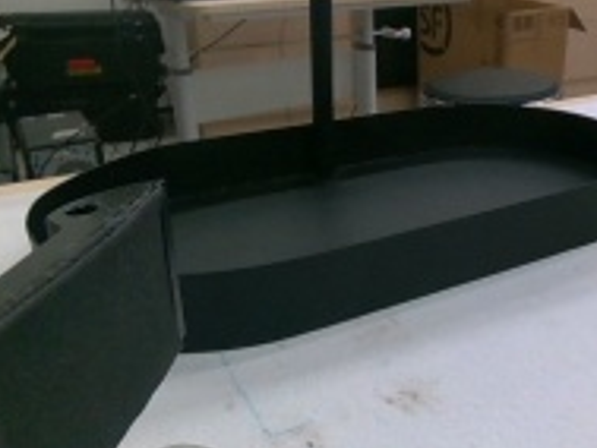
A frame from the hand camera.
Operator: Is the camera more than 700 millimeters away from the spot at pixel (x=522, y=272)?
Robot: nope
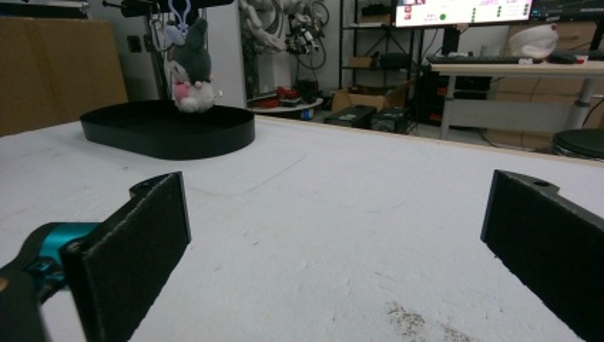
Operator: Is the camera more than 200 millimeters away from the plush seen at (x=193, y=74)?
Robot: yep
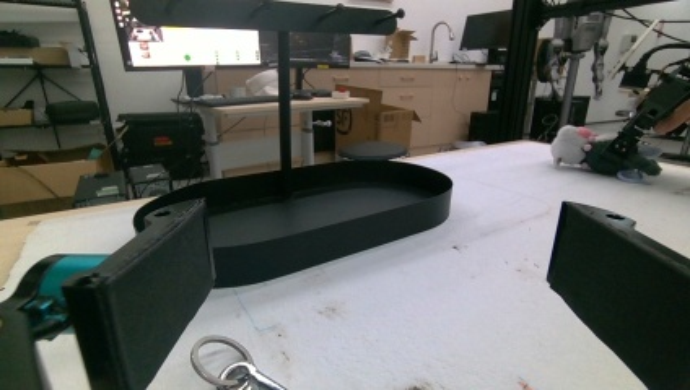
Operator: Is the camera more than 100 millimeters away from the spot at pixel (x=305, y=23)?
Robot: yep
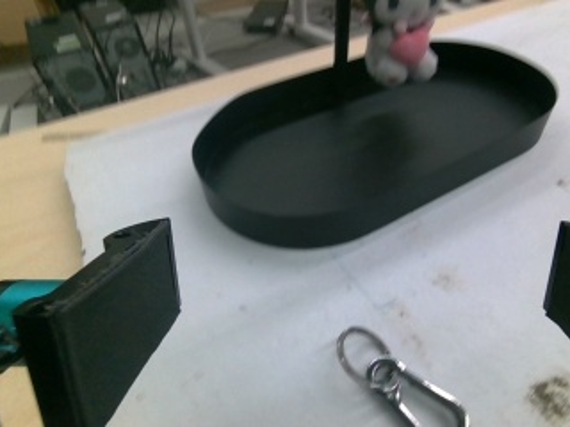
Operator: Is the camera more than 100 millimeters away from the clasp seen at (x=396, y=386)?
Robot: yep
